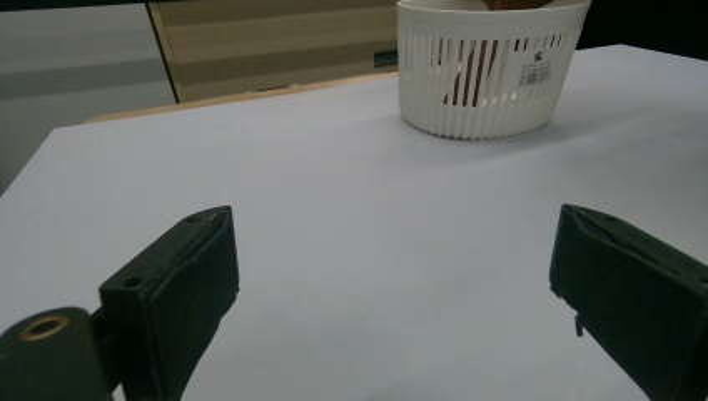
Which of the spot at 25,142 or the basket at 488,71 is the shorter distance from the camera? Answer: the basket at 488,71
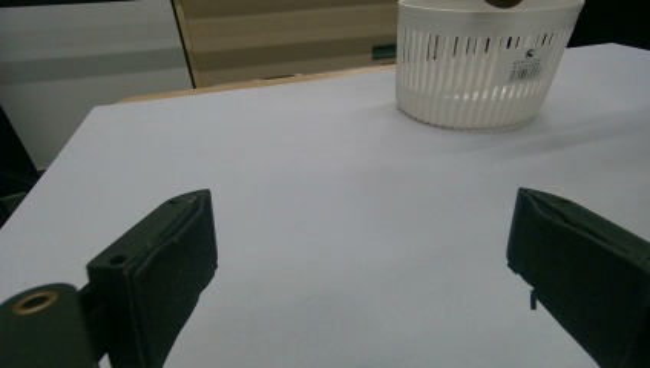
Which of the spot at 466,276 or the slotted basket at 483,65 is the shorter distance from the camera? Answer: the spot at 466,276
